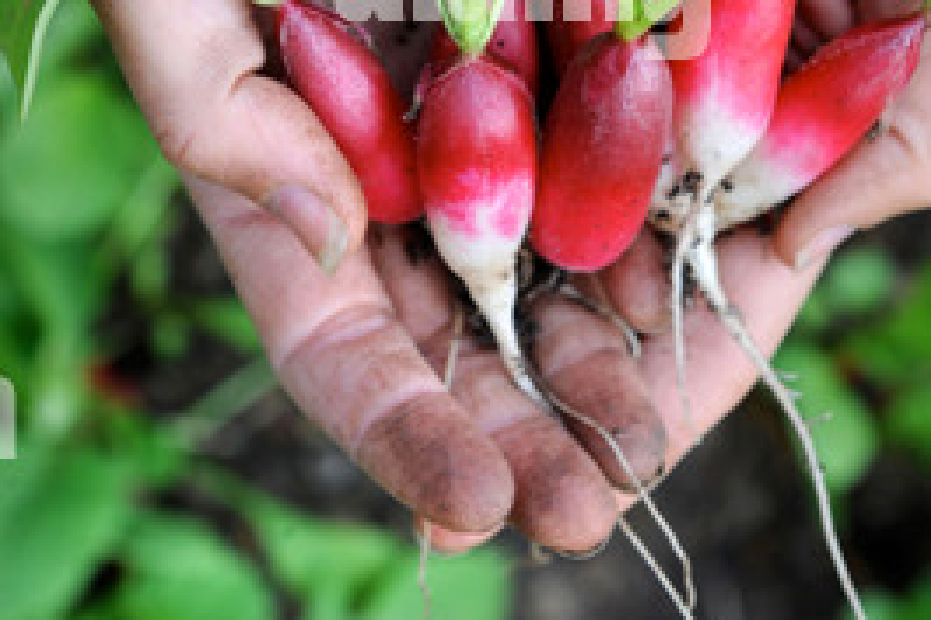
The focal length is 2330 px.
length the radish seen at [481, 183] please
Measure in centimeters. Approximately 5.9 centimetres.
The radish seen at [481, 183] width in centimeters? Looks like 2.0 centimetres.
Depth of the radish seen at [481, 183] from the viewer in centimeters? Approximately 39.9 centimetres.
